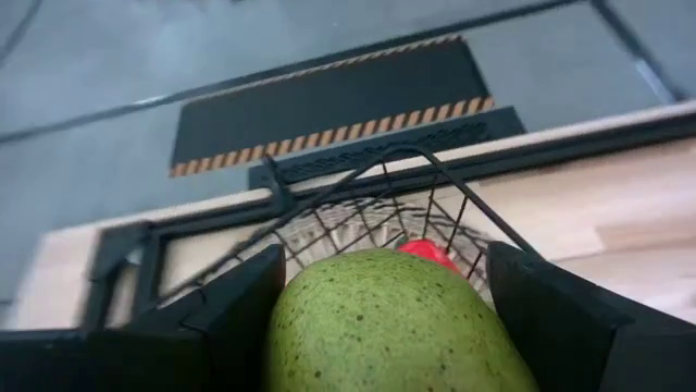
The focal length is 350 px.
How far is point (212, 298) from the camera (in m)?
0.071
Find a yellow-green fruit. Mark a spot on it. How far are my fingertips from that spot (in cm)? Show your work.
Where the fingertips would meet: pixel (384, 261), depth ≈ 11.0 cm
Yellow-green fruit: pixel (385, 326), depth ≈ 6.9 cm
Ahead = object depth - fingertip depth = 6.9 - 11.0 = -4.1 cm
Right of the fingertips ≈ -0.3 cm
Down from the fingertips ≈ 0.6 cm
Distance = √(ahead² + right² + down²) = √((-4.1)² + (-0.3)² + 0.6²) = 4.2 cm
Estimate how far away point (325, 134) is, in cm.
155.6
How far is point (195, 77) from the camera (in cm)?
200.8
